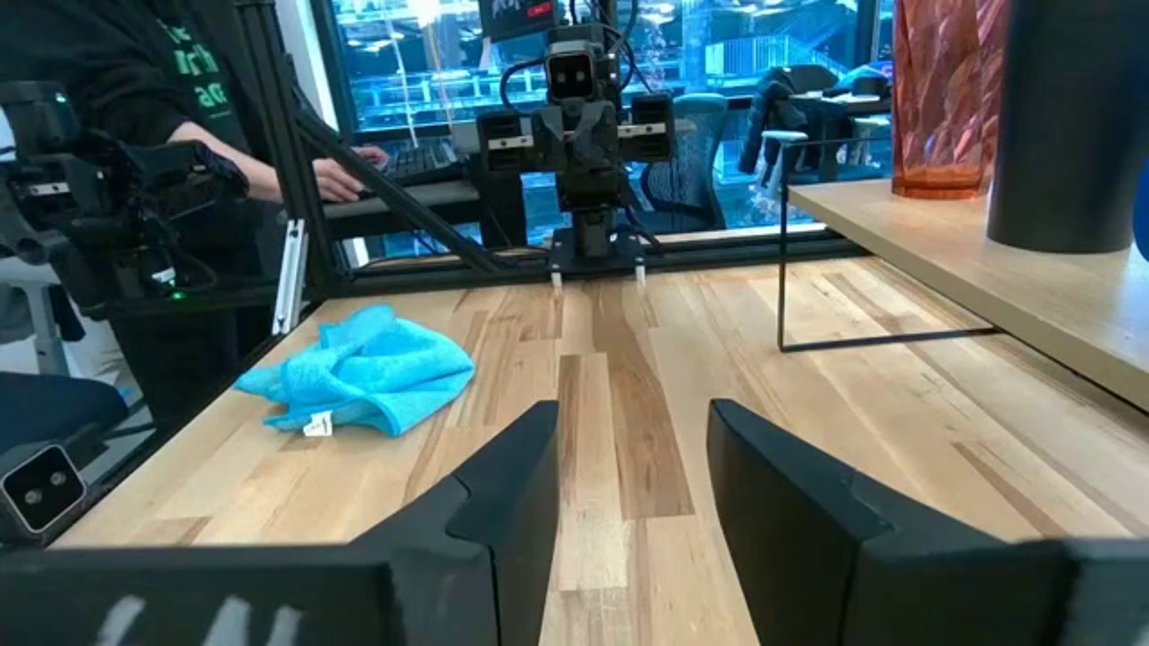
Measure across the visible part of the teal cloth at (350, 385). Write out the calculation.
True size: about 14.3 cm
Endpoints: (284, 428), (435, 331)
Size in the image = sqrt((435 - 284)^2 + (428 - 331)^2) = 179 px
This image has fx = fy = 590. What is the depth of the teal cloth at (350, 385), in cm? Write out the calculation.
Distance = focal length * true size / size in the image = 590 * 14.3 / 179 = 47.1 cm
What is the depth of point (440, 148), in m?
1.397
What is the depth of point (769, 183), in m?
3.319
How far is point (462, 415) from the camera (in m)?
0.475
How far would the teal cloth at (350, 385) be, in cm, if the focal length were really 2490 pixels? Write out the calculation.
Distance = focal length * true size / size in the image = 2490 * 14.3 / 179 = 198.9 cm
